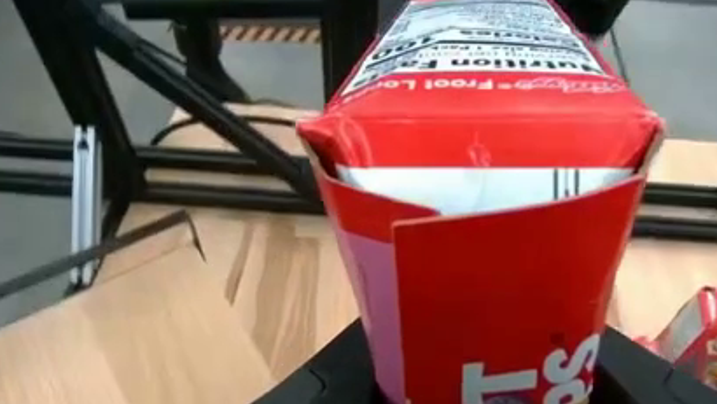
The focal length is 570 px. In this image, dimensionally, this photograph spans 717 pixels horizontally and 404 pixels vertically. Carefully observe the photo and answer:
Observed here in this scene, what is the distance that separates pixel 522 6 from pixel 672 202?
64.7cm

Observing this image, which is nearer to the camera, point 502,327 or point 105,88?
point 502,327

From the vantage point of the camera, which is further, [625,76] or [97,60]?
[625,76]

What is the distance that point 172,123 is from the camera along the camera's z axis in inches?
28.31

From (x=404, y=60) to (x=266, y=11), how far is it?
845 mm

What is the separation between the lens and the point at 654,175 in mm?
677

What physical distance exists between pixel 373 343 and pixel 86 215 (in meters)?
0.578

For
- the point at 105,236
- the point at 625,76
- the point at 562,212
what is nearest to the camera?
the point at 562,212

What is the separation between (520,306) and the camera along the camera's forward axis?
5.8 centimetres

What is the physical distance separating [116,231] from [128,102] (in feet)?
0.511

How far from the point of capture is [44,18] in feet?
1.599

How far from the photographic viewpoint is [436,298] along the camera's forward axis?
0.193 feet

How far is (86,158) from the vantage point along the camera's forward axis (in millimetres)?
581

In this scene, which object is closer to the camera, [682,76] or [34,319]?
[34,319]

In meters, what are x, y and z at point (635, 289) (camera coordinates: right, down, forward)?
(0.294, 0.093, 0.572)

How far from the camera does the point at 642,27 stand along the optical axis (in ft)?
8.365

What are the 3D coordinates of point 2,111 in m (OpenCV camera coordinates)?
(-1.210, -0.308, 2.075)

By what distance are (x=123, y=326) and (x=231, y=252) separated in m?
0.227

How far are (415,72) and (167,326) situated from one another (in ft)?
1.163

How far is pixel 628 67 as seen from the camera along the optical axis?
2.321 meters

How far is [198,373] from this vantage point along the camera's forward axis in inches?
14.09

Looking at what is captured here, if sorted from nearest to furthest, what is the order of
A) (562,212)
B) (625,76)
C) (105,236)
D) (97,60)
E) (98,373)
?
(562,212), (98,373), (97,60), (105,236), (625,76)

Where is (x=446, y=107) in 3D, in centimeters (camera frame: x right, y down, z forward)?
(0.9, -0.9, 5.7)
